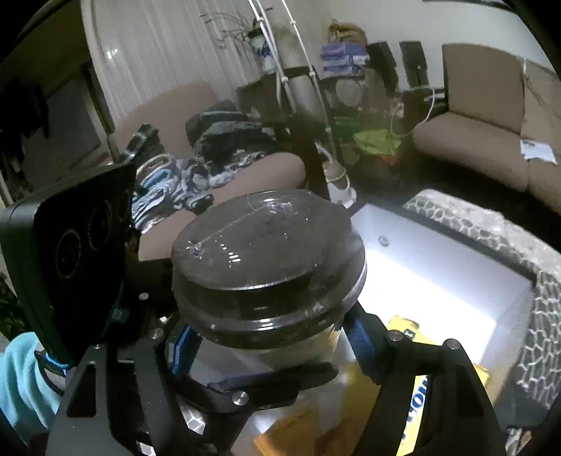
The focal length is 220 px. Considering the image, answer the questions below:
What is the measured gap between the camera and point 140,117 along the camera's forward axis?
85.9cm

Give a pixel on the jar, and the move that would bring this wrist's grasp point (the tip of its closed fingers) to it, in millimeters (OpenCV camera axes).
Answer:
(267, 253), offset (-4, -29, -51)

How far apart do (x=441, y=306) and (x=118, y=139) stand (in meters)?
1.358

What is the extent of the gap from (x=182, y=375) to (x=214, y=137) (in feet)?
2.761

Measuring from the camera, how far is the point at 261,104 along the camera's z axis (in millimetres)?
1064

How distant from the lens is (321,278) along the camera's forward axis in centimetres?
7.0

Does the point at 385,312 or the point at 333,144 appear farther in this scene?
the point at 333,144

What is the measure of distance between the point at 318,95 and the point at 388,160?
55.4 centimetres

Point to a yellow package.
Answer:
[417,386]

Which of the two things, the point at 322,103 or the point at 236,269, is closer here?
the point at 236,269

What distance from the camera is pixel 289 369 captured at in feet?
0.284

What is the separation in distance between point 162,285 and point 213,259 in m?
0.075

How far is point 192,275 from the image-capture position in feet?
0.244

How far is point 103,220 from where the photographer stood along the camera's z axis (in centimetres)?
6.3

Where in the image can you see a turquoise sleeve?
(21, 379)

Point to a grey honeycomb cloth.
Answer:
(508,239)

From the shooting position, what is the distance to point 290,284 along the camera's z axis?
0.068 meters

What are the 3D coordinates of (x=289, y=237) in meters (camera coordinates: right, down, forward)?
(0.005, 0.002, 0.083)

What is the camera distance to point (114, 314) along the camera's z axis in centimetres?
7.4

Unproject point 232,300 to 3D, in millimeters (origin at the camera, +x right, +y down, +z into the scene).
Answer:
(-14, 23, 68)
